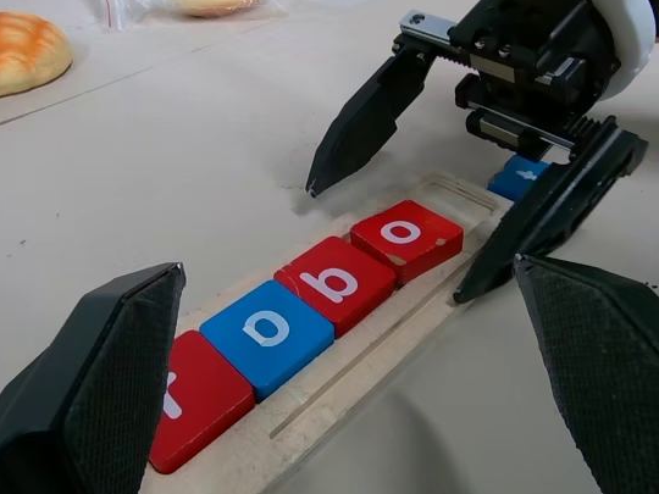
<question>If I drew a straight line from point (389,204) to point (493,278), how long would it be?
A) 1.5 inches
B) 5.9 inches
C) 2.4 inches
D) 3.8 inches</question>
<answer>C</answer>
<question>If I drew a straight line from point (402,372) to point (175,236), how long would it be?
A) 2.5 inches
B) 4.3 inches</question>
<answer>B</answer>
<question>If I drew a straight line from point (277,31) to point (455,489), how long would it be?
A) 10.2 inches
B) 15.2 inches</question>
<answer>B</answer>
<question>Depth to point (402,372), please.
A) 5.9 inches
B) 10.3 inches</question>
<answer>A</answer>
